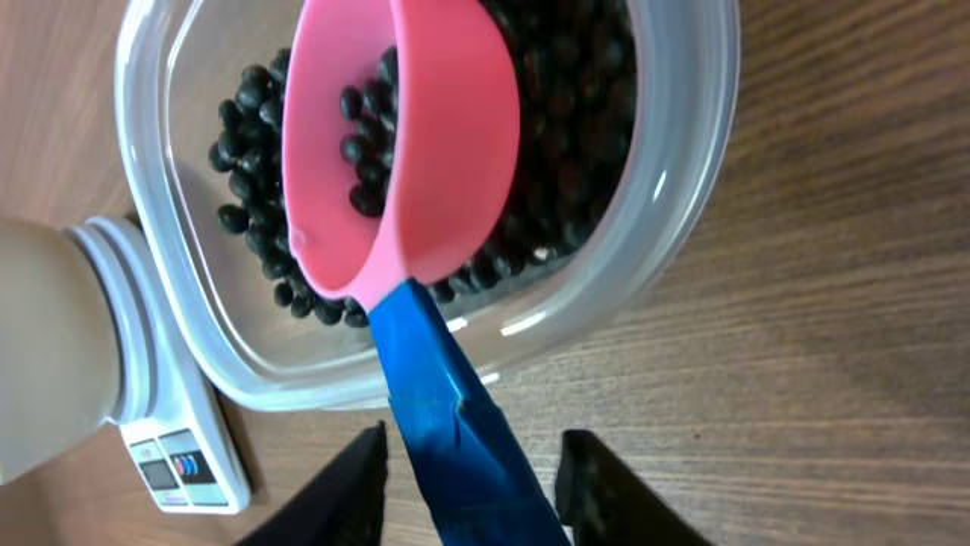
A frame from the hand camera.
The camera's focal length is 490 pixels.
**Question:** Could you estimate how far the pink scoop at x=443, y=67 is from the camera, in centimeters? Digits only.
**Answer:** 9.3

**Question:** What left/right and up/down correction puts the bowl at x=179, y=28 dead ahead of the jaws, in centimeters? Digits only. Use signs: + is right and up.
**Answer:** (-8.2, 7.7)

**Question:** Is the pink scoop at x=443, y=67 within 3 centimetres of the gripper's line of approach?
**Answer:** No.

**Question:** remaining gripper advance to the bowl at x=179, y=28, in centimeters? Digits only.
**Answer:** 7.5

**Question:** How far is it from the fingertips to the handle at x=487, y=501, in centimeters? Digits only.
**Answer:** 1.9

